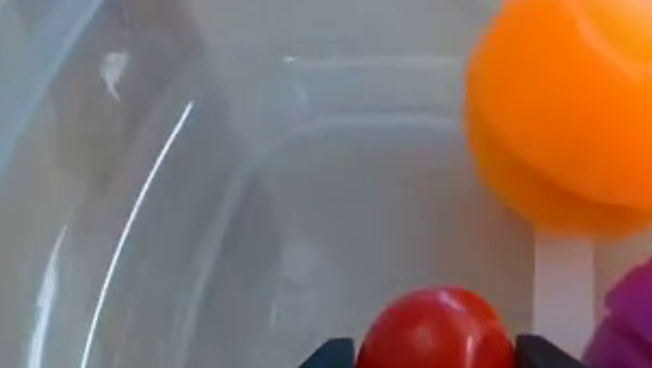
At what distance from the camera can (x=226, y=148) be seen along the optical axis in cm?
17.5

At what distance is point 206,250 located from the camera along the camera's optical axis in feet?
0.53

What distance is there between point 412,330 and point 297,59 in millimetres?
104

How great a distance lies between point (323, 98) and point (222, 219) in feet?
0.13

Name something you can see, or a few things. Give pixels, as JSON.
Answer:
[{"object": "clear tupperware", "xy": [14, 115]}]

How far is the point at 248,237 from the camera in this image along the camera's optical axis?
16.1 centimetres

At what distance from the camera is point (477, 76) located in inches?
5.55

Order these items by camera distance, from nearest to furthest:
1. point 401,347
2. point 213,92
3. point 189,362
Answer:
point 401,347, point 189,362, point 213,92

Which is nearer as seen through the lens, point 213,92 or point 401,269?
point 401,269

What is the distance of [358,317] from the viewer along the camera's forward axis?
0.15 metres

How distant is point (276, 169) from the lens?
17.0 centimetres

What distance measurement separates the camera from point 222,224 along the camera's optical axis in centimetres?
16.4

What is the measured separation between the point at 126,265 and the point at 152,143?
0.03m

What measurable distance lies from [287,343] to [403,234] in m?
0.04

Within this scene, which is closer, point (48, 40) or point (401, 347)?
point (401, 347)

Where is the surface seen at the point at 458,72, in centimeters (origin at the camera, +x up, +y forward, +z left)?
(2.8, 18.0, -3.4)

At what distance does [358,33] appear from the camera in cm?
19.0

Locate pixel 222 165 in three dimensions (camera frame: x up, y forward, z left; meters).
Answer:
(0.004, 0.172, 0.025)
